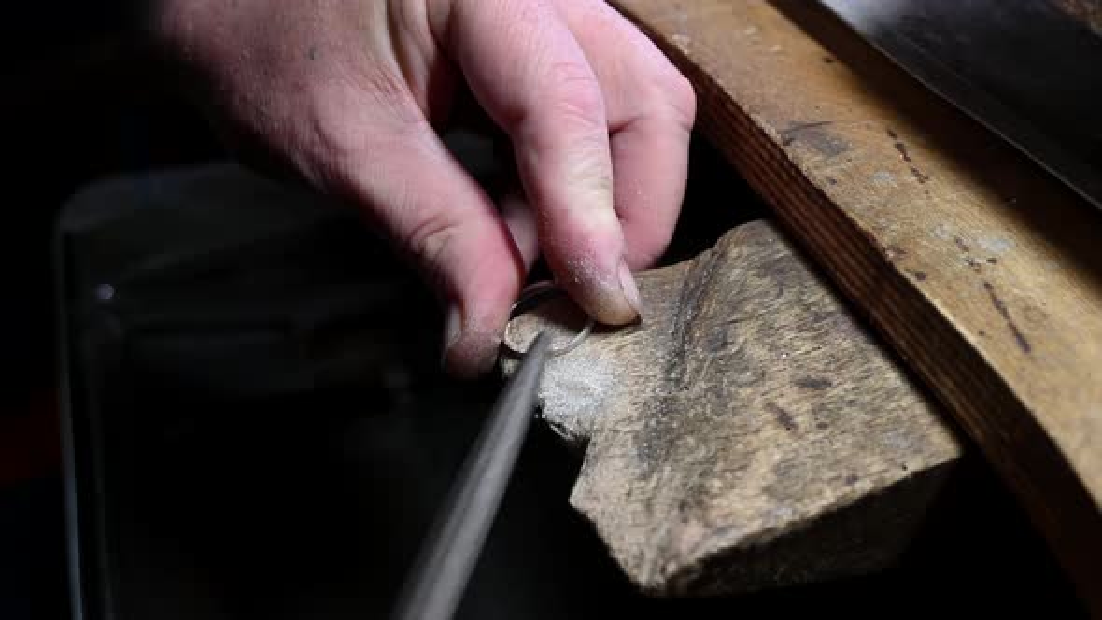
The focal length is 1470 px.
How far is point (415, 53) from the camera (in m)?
0.353
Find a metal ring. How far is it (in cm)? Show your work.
Pixel: (531, 303)
Endpoints: (518, 297), (581, 342)
Span in pixels = sqrt((581 - 518)^2 + (342 - 297)^2) = 77 px
Physical span: about 1.8 cm
Distance = focal length * physical span / span in pixels = 1470 * 1.8 / 77 = 34.4 cm
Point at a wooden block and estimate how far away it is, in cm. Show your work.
Pixel: (740, 428)
Endpoints: (508, 331), (931, 499)
Span in pixels = sqrt((931 - 508)^2 + (499 - 331)^2) = 455 px
Physical span: about 8.7 cm
Distance = focal length * physical span / span in pixels = 1470 * 8.7 / 455 = 28.1 cm
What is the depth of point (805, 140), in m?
0.321
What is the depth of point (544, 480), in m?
0.421
